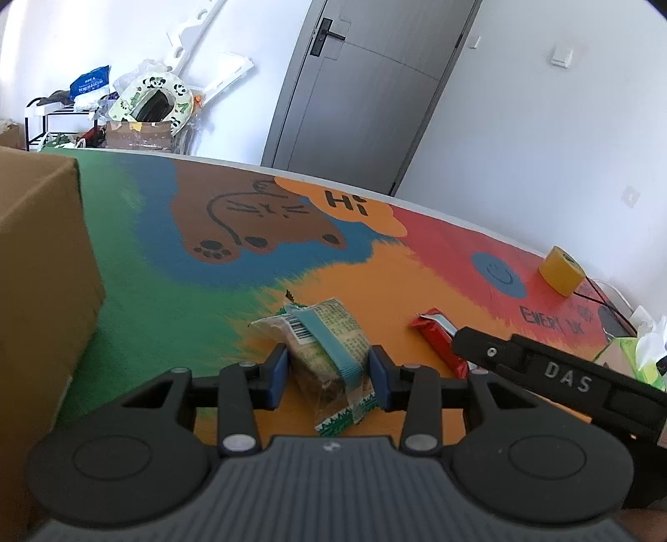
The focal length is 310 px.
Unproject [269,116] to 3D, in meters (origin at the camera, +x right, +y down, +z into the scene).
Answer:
(-0.337, -0.886, 1.517)

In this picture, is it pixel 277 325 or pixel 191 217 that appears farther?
pixel 191 217

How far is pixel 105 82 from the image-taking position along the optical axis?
113.0 cm

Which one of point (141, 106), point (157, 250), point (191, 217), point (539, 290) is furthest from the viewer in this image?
point (141, 106)

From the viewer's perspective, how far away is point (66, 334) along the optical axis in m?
0.09

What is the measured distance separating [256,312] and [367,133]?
1735 mm

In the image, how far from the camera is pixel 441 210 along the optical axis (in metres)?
1.44

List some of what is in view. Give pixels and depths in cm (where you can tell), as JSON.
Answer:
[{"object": "colourful worktop", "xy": [354, 287], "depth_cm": 24.7}, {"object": "cardboard box", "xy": [37, 267]}, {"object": "green-and-clear snack packet", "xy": [329, 350]}]

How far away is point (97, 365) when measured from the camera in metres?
0.13

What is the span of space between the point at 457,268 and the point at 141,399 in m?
0.33

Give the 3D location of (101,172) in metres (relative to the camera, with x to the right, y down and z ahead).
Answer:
(-0.250, -0.115, 0.256)

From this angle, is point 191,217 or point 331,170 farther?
point 331,170

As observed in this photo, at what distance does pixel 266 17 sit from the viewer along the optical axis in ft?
3.71

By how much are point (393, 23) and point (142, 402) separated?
1.86 m

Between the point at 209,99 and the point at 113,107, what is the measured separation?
0.51 meters

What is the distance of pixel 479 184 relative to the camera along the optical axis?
1185 millimetres

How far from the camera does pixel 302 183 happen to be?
36.5 centimetres

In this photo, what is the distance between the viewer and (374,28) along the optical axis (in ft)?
4.07
